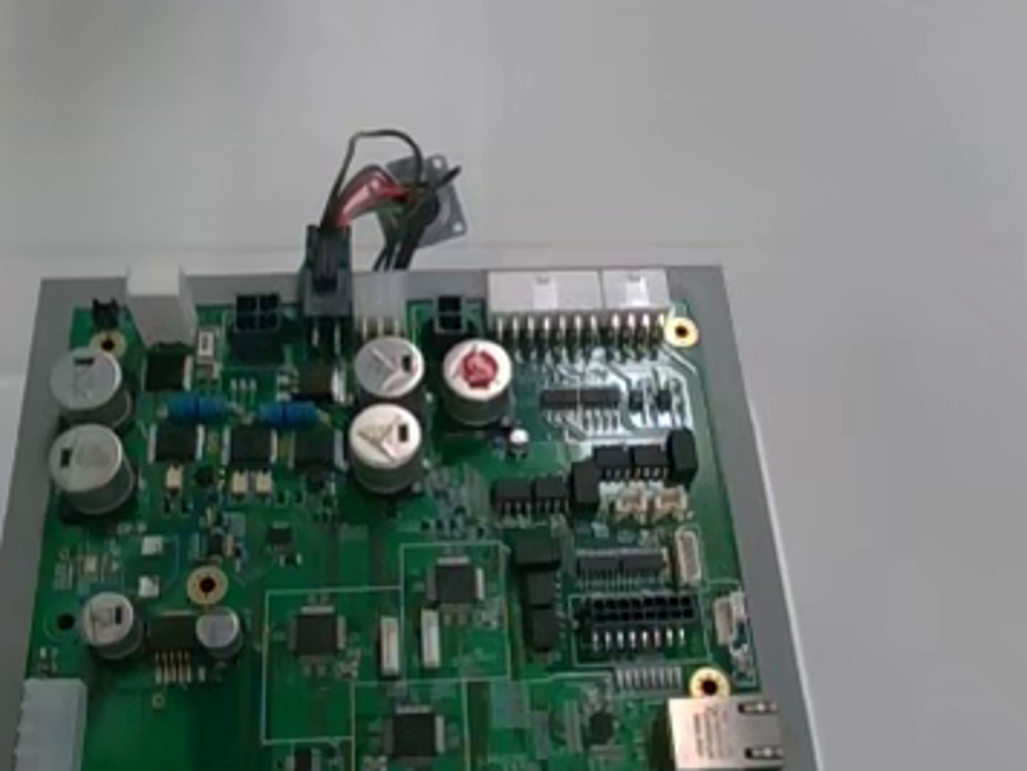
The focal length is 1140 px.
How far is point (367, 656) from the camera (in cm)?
26.9
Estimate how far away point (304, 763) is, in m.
0.255
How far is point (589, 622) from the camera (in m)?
0.268
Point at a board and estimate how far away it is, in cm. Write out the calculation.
Pixel: (523, 642)
Endpoints: (38, 574), (736, 551)
Size in the image = √((736 - 38)² + (574 - 551)²) = 698 px
Physical size ≈ 17.1 cm
Depth = focal length · physical size / size in the image = 1140 · 17.1 / 698 = 27.9 cm
